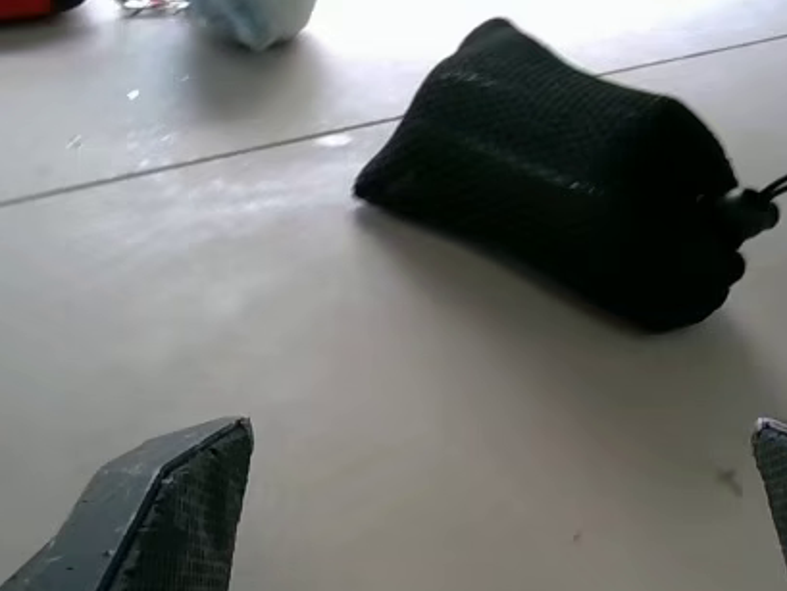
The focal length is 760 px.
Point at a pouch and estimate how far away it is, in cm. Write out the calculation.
Pixel: (562, 176)
Opposite edges: (634, 325), (716, 138)
Span in pixels = sqrt((716 - 634)**2 + (325 - 138)**2) = 204 px
True span ~ 6.1 cm
Depth = focal length * true span / span in pixels = 760 * 6.1 / 204 = 22.7 cm
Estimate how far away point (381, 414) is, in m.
0.20
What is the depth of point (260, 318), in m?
0.22
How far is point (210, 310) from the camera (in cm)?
21.8
